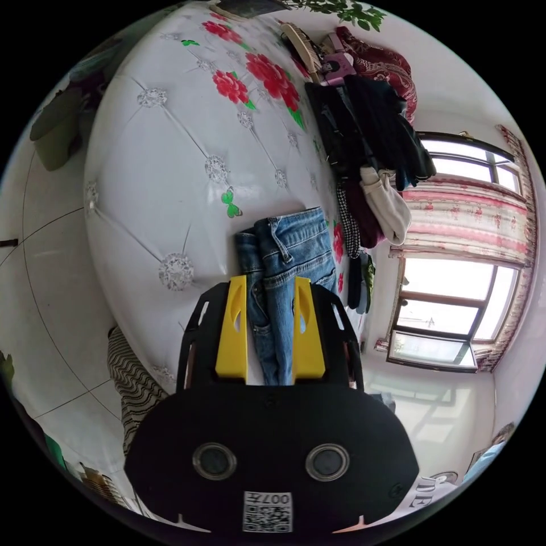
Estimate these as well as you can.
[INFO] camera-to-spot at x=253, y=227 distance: 18.3 centimeters
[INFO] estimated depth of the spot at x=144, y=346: 10.8 centimeters
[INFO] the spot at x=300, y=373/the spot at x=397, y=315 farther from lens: The spot at x=397, y=315
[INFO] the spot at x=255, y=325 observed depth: 19.3 centimeters
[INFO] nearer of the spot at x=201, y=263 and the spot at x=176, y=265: The spot at x=176, y=265
